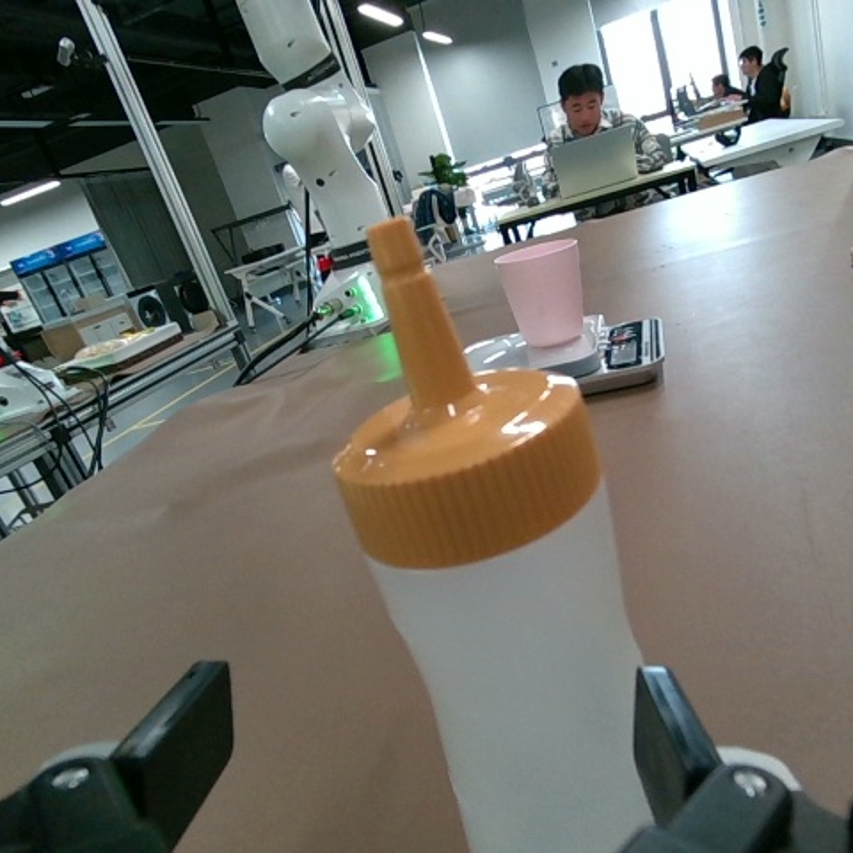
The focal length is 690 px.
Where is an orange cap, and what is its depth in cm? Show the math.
Pixel: (477, 462)
Edge pixels: (387, 221), (498, 553)
Size in pixels = √((498 − 387)² + (553 − 221)²) = 350 px
Real size ≈ 6.4 cm
Depth = focal length × real size / size in pixels = 690 × 6.4 / 350 = 12.6 cm
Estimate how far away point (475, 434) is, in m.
0.122
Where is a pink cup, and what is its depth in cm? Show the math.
Pixel: (541, 276)
Edge pixels: (511, 306), (580, 283)
Size in pixels = √((580 − 511)² + (306 − 283)²) = 73 px
Real size ≈ 6.4 cm
Depth = focal length × real size / size in pixels = 690 × 6.4 / 73 = 60.5 cm
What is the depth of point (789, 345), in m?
0.561
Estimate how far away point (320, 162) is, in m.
1.106
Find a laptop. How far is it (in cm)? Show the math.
Pixel: (596, 160)
Edge pixels: (557, 173), (633, 150)
Size in pixels = √((633 − 557)² + (173 − 150)²) = 79 px
Real size ≈ 30.5 cm
Depth = focal length × real size / size in pixels = 690 × 30.5 / 79 = 266.4 cm
